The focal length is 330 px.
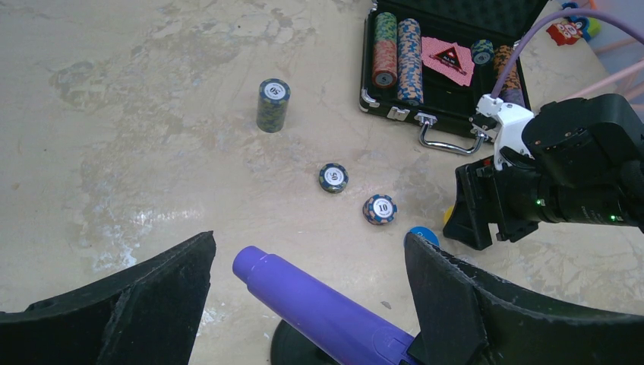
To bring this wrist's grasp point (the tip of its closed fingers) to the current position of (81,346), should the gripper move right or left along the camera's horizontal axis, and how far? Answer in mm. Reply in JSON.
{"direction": "left", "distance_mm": 41}

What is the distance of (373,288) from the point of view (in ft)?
1.327

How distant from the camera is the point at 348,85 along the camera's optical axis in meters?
0.529

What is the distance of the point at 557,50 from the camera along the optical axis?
2.316ft

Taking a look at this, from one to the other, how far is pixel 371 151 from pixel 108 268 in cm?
36.0

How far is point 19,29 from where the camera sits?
0.437 metres

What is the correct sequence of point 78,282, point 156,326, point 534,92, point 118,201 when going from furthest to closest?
point 534,92 > point 118,201 > point 78,282 > point 156,326

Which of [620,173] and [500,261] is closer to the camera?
[620,173]

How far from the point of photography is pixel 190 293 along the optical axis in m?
0.118

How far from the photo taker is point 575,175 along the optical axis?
265 millimetres

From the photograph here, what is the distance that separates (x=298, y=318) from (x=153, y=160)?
315 mm

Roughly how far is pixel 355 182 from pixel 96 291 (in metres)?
0.391

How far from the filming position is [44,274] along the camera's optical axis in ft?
1.094

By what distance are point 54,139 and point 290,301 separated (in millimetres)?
384

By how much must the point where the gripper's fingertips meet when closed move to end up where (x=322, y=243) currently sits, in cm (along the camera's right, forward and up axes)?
(0.2, 26.5, -4.9)

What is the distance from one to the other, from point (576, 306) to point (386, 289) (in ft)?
1.166

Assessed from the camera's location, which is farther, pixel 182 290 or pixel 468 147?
pixel 468 147

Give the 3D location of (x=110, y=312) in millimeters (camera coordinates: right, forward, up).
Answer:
(-50, 74, -29)

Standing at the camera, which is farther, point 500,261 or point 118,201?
point 500,261

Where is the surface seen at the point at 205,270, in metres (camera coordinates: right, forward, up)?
(-0.050, 0.134, -0.035)

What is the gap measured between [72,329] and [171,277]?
0.040 metres

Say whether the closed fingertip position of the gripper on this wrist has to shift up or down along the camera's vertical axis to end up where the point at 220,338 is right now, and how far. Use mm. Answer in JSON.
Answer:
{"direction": "down", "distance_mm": 139}

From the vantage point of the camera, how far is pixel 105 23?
0.473 m

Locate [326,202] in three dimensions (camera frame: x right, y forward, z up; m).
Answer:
(-0.001, 0.437, -0.023)

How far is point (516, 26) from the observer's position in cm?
60.1

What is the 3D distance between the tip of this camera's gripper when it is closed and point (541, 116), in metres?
0.245

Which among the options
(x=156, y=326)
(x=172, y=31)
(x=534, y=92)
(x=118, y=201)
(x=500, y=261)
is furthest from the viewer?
(x=534, y=92)
